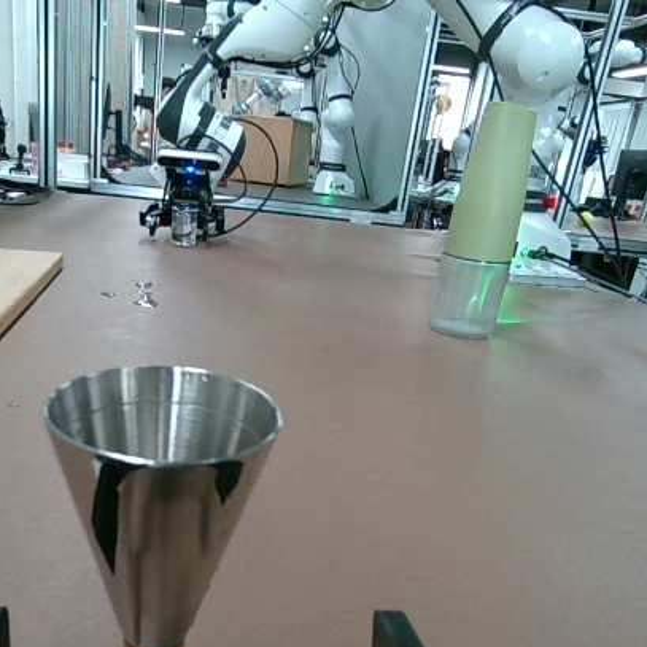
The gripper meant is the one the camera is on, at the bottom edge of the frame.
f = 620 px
Determine how far the end effector tips are from the metal jigger @ x=161, y=449.
a. 55 mm b. 113 mm c. 26 mm d. 234 mm
a

